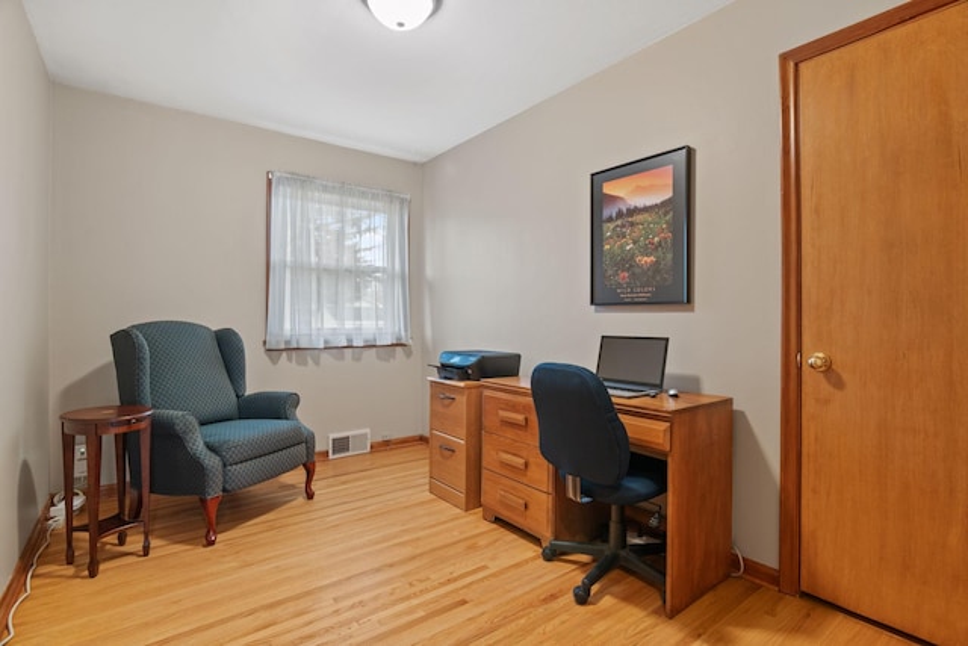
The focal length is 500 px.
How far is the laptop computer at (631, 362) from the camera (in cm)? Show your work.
Endpoints: (596, 366), (666, 366)
Actual size: about 33.7 cm
Apparent size = 666 - 596 = 70 px
Depth = focal length * actual size / apparent size = 500 * 33.7 / 70 = 240.7 cm
